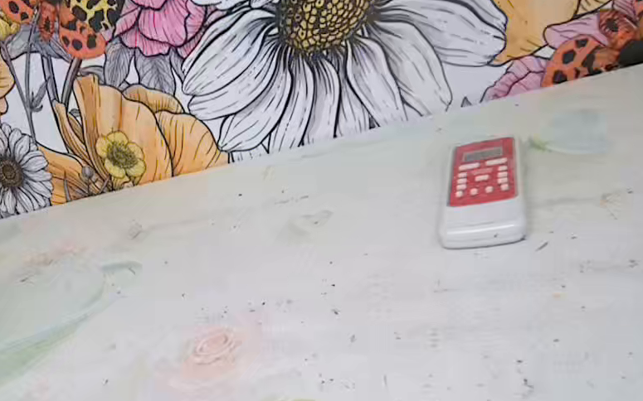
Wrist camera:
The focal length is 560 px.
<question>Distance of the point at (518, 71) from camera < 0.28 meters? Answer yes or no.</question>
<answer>no</answer>
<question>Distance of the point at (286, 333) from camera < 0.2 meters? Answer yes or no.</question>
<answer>no</answer>
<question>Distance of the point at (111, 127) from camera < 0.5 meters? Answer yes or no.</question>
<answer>no</answer>
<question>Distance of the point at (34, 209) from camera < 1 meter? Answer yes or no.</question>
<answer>yes</answer>
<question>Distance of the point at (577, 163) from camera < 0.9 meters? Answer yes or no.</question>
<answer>yes</answer>
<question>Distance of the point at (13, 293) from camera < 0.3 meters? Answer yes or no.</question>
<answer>no</answer>
